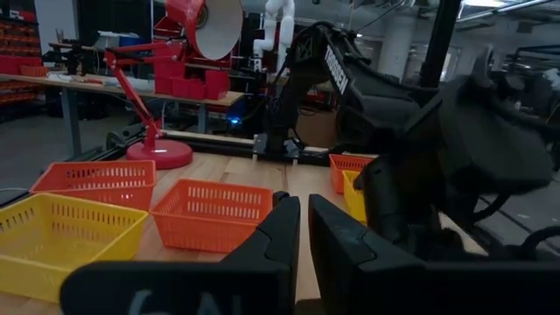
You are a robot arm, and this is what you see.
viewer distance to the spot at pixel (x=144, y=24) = 393 centimeters
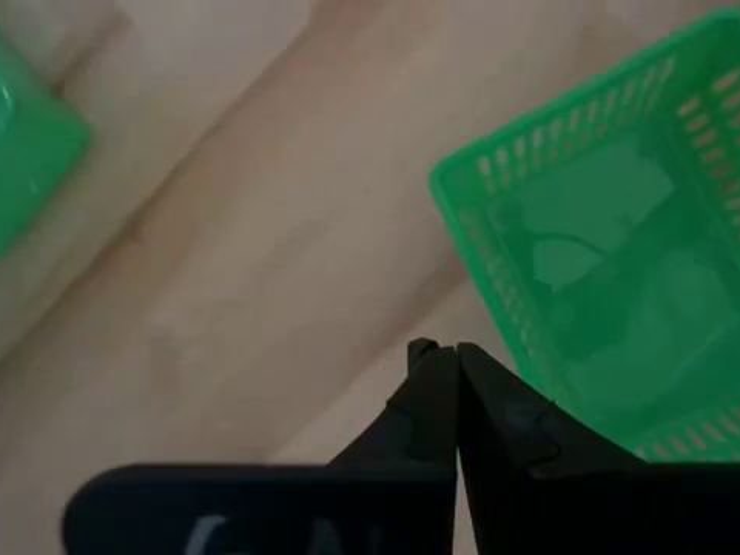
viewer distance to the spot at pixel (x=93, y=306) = 26 centimeters
